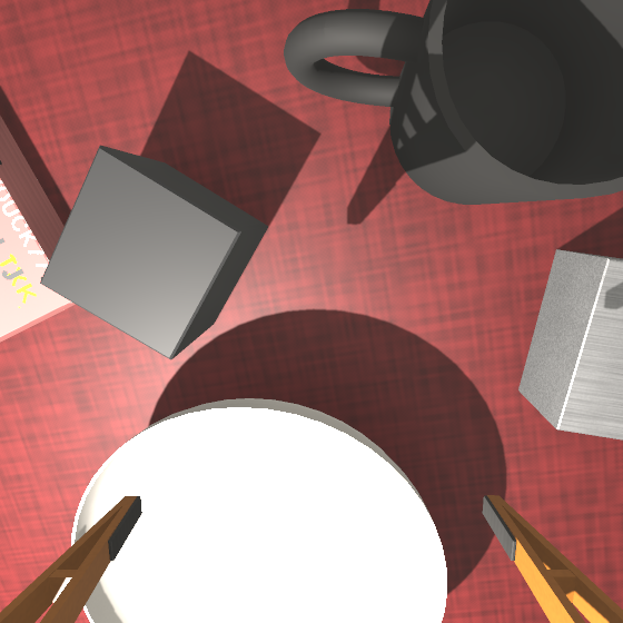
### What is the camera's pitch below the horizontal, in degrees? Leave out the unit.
76

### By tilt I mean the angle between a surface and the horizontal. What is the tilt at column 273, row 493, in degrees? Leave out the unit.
0

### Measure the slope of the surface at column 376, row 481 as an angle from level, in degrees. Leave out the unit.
43

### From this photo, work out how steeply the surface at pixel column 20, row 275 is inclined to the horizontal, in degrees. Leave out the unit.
0

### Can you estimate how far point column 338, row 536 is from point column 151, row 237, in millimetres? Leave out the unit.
165

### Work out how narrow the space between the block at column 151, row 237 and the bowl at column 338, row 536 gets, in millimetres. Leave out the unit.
20

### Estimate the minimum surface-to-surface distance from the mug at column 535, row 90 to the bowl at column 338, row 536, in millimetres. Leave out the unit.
89

